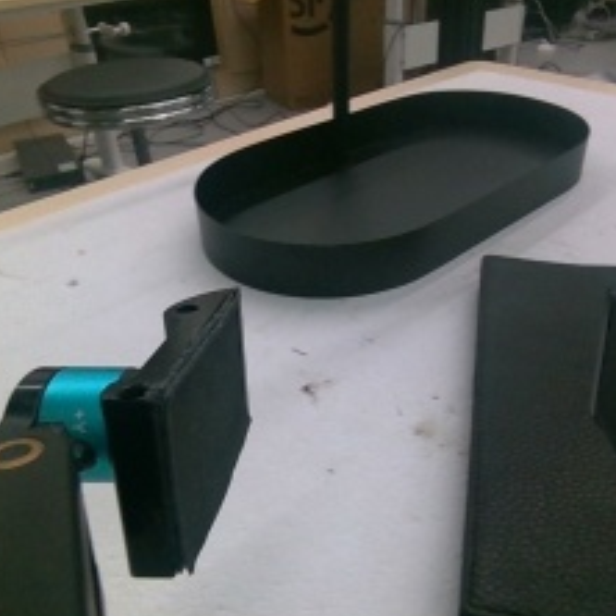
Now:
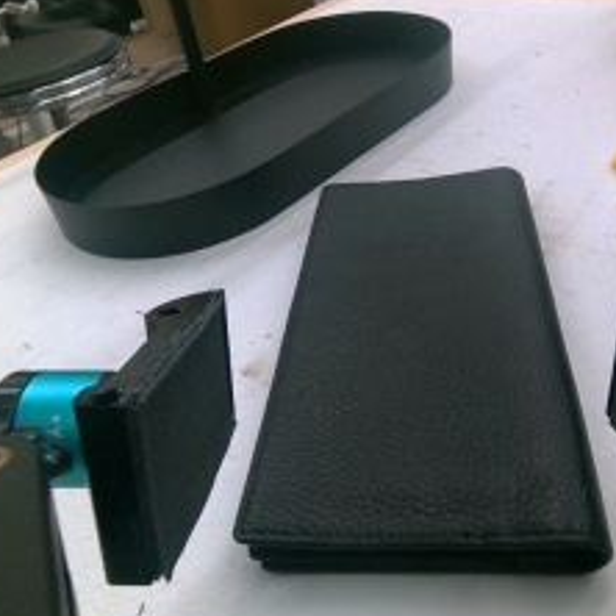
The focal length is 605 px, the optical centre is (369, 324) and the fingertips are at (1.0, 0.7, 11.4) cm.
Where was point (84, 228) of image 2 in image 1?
[232, 255]
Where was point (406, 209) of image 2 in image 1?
[572, 292]
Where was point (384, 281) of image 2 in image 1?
[565, 363]
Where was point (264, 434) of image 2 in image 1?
[474, 503]
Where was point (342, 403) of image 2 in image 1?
[549, 484]
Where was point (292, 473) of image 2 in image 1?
[512, 549]
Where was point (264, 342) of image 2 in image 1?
[433, 403]
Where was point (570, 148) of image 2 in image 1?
out of view
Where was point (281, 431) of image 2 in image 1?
[493, 504]
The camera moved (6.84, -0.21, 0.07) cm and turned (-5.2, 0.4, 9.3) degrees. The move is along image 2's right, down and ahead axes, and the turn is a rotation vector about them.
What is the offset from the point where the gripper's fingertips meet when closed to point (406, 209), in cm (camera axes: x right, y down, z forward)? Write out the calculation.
Match in image 1: (572, 292)
Lens distortion: small
With the camera's turn undone = (572, 292) rotated by (5.2, -0.4, -9.3) degrees = (557, 204)
Disparity in x = 557 - 406 = 151 px
Pixels from centre = 557 - 369 = 188 px
Depth = (focal length * move right - pixels from centre * move ahead) / disparity = (605 * 6.84 - 188 * 0.07) / 151 = (4138.2 - 13.16) / 151 = 4125.04 / 151 = 27.3 cm
Right of the camera = (x - centre x) * depth / focal length = (406 - 369) * 27.3 / 605 = 1.7 cm
Down from the camera = (y - centre y) * depth / focal length = (209 - 324) * 27.3 / 605 = -5.2 cm
Offset = (right, down, depth) - fingertips = (1.7, -5.2, 27.3) - (1.0, 0.7, 11.4) = (0.7, -5.9, 15.9) cm
Between the fingers? no
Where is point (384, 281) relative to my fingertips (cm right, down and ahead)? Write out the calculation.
Match in image 1: (565, 363)
Lens distortion: small
With the camera's turn undone = (565, 363) rotated by (5.2, -0.4, -9.3) degrees = (560, 276)
Disparity in x = 560 - 384 = 176 px
Pixels from centre = 560 - 369 = 191 px
Depth = (focal length * move right - pixels from centre * move ahead) / disparity = (605 * 6.84 - 191 * 0.07) / 176 = (4138.2 - 13.37) / 176 = 4124.83 / 176 = 23.4 cm
Right of the camera = (x - centre x) * depth / focal length = (384 - 369) * 23.4 / 605 = 0.6 cm
Down from the camera = (y - centre y) * depth / focal length = (281 - 324) * 23.4 / 605 = -1.7 cm
Offset = (right, down, depth) - fingertips = (0.6, -1.7, 23.4) - (1.0, 0.7, 11.4) = (-0.4, -2.4, 12.0) cm
Between the fingers? no
